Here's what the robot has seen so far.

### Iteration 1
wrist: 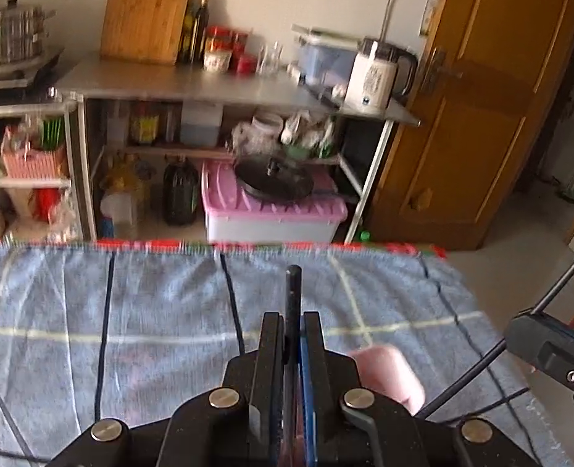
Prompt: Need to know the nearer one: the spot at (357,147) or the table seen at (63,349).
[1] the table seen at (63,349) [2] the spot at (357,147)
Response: [1]

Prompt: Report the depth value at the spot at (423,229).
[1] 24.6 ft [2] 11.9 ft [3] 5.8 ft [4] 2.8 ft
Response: [3]

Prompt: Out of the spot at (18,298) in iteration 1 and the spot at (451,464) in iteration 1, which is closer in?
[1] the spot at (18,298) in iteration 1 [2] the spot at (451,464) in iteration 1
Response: [2]

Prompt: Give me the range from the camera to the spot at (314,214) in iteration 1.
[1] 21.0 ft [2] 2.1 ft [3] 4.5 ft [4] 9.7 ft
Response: [3]


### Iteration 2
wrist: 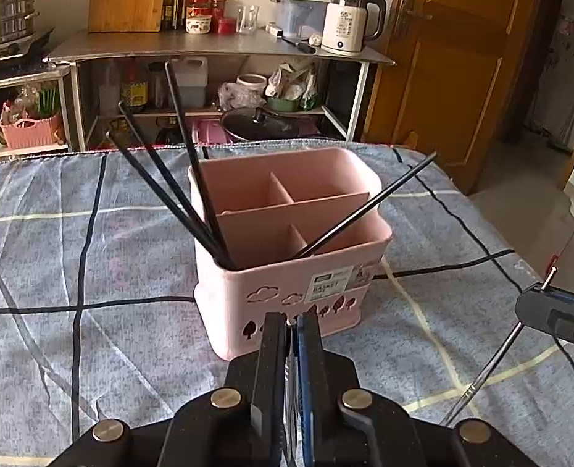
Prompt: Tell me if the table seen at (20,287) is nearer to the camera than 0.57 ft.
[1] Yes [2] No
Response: [2]

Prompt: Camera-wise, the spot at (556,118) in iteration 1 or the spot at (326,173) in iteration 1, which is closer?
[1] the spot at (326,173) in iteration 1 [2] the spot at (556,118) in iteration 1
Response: [1]


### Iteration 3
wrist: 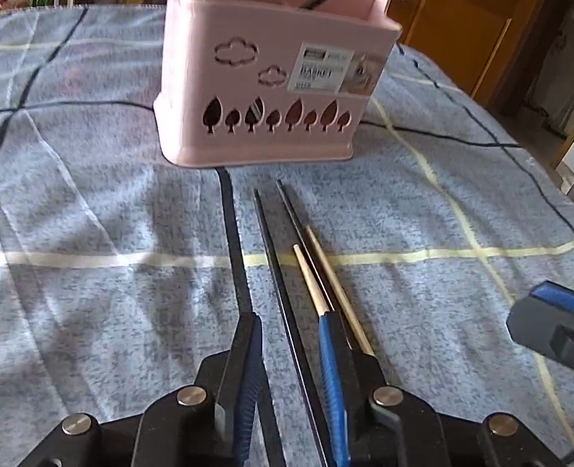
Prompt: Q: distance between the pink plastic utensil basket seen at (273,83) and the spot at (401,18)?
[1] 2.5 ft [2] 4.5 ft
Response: [2]


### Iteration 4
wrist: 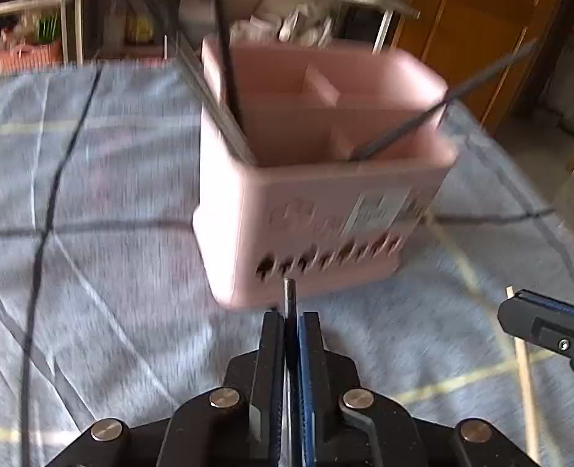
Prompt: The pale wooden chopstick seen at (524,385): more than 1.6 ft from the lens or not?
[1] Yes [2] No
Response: [2]


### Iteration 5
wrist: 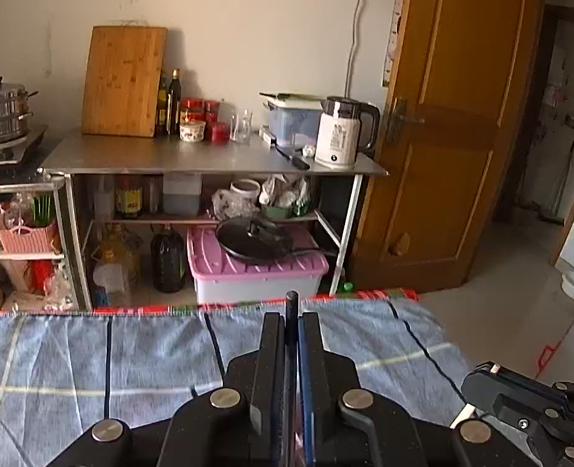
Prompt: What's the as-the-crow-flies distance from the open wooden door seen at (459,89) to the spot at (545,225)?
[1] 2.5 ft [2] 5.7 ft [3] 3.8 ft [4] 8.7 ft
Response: [4]

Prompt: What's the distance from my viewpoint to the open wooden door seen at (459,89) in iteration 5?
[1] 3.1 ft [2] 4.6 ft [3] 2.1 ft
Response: [2]

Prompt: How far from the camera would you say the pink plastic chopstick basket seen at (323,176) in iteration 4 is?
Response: 0.6 ft

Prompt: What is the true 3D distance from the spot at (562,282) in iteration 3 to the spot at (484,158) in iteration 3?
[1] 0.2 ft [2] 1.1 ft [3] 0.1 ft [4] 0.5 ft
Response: [4]

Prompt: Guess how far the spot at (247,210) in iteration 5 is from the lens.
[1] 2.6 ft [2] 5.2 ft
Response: [2]

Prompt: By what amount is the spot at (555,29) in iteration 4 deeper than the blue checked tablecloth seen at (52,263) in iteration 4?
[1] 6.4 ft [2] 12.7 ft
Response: [1]

